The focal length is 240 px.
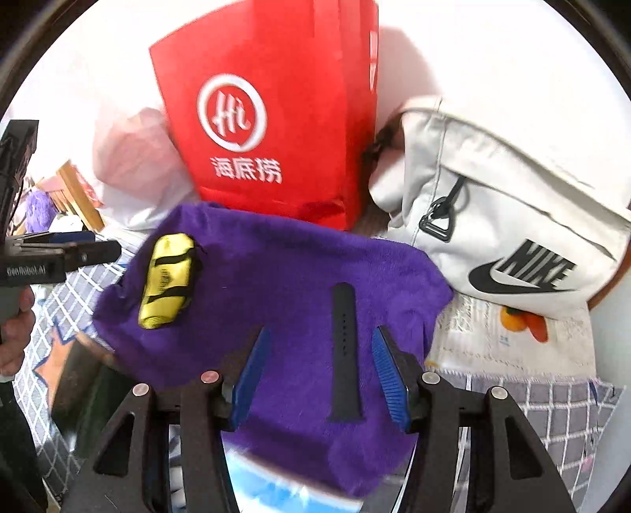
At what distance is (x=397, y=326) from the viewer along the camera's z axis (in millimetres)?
195

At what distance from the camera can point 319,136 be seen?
7.21 inches

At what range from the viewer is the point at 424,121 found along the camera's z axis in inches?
6.32

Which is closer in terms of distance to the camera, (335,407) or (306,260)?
(335,407)

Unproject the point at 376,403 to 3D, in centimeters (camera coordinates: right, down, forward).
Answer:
(4.3, 10.4, 16.3)

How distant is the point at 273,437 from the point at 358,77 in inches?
11.83

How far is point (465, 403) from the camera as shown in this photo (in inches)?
2.51

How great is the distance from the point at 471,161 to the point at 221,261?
275mm

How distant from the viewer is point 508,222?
157 millimetres

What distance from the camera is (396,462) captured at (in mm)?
116

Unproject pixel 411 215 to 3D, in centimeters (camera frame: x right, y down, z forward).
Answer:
(8.7, -5.1, 21.6)

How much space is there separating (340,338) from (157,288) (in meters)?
0.202

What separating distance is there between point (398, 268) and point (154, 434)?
221 millimetres

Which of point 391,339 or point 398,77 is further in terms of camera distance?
point 398,77

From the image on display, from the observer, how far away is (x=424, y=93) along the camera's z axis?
211mm

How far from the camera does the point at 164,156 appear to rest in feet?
0.875

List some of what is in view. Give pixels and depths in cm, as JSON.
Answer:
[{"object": "red paper bag", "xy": [268, 118], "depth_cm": 18.1}, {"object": "purple fuzzy cloth", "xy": [275, 276], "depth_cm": 25.3}, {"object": "white Nike bag", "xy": [512, 236], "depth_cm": 15.9}, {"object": "black watch strap", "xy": [345, 347], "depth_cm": 20.4}, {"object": "small yellow pouch", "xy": [168, 280], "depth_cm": 22.3}]

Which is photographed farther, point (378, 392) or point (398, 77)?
point (398, 77)
